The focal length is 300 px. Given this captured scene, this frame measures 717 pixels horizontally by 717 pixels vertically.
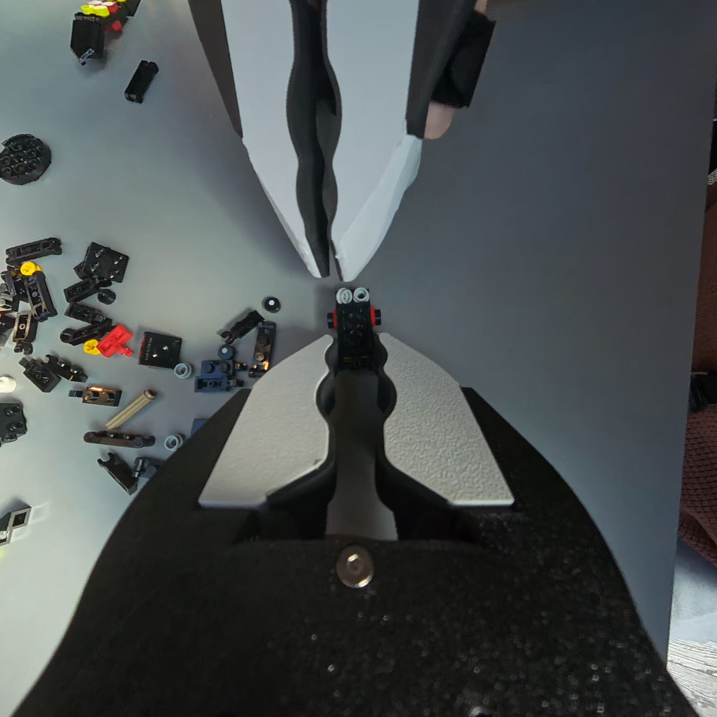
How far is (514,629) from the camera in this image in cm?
4.3

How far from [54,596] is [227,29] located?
234mm

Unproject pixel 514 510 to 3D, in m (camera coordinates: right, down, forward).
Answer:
(0.032, 0.031, 0.062)

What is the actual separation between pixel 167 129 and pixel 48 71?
0.099m

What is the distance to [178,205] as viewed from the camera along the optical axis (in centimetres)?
17.1

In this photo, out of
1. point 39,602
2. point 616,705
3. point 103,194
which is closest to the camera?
point 616,705

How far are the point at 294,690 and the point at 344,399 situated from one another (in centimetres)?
10.9

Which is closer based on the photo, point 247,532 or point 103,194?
point 247,532

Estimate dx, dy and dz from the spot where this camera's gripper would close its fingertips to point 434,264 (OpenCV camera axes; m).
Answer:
(0.040, -0.039, 0.013)

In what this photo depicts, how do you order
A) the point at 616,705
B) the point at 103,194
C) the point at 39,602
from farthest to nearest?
the point at 103,194
the point at 39,602
the point at 616,705

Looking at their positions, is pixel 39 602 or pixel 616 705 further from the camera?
pixel 39 602

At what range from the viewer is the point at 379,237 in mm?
116

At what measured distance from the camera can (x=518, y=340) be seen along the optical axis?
0.146m

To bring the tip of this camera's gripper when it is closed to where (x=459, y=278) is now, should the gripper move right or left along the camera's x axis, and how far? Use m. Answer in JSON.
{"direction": "right", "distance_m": 0.052}

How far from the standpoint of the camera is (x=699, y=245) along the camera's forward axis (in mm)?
150

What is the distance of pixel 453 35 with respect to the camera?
0.078 m

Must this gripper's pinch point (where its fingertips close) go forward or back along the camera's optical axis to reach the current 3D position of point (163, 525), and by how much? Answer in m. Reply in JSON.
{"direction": "back", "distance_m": 0.085}

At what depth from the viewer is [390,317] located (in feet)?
0.498

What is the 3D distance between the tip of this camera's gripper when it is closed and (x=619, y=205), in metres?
0.154

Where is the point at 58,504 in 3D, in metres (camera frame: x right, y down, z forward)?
(-0.141, 0.069, 0.142)

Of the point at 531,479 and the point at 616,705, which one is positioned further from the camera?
the point at 531,479

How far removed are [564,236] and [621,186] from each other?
43 mm

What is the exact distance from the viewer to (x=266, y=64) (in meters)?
0.096

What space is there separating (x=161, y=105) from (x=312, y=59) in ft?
0.494

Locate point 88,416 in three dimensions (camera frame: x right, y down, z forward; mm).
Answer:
(-134, 29, 149)

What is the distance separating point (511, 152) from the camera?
16.6 cm

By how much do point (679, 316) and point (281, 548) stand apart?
19.8 centimetres
